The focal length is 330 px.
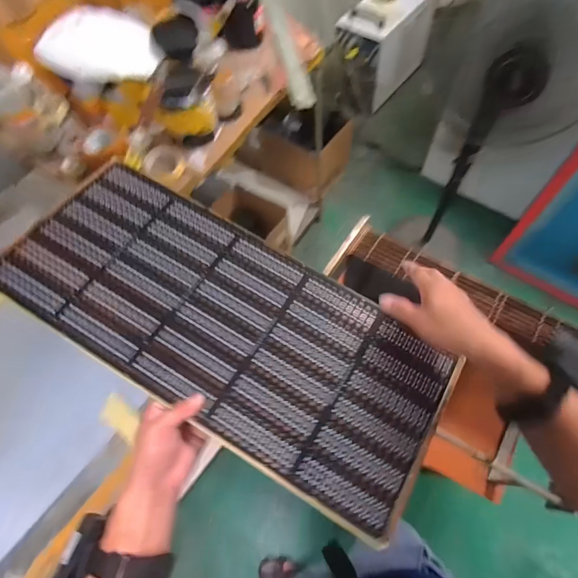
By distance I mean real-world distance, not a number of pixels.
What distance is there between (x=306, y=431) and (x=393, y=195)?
1.797 metres

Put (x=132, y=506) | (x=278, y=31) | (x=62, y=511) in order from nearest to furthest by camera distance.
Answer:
(x=132, y=506), (x=62, y=511), (x=278, y=31)

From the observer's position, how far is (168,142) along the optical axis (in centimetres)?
91.1

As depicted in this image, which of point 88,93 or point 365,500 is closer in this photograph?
point 365,500

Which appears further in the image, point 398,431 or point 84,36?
point 84,36

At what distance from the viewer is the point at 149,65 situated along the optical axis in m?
0.890

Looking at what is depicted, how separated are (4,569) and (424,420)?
25.33 inches

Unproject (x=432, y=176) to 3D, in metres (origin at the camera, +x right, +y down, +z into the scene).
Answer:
(0.721, -0.546, 1.647)

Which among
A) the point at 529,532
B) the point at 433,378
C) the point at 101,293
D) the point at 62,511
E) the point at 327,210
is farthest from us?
the point at 327,210

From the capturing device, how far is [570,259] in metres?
1.348

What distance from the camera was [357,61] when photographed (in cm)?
191.6

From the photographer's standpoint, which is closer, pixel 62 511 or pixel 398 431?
pixel 398 431

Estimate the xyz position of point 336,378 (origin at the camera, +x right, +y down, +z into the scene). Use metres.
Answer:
(0.062, 0.117, 0.408)

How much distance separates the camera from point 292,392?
0.401 metres

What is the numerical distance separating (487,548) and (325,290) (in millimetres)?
1207

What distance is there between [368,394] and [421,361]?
3.39 inches

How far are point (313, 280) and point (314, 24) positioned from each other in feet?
7.445

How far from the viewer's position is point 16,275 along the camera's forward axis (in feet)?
1.565

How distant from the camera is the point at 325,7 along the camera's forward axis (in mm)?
2094

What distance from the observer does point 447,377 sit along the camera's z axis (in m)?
0.408

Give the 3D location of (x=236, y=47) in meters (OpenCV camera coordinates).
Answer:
(-0.148, -0.713, 1.092)

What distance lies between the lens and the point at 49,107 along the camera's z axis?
89.3 centimetres

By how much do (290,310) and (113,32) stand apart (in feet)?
2.840
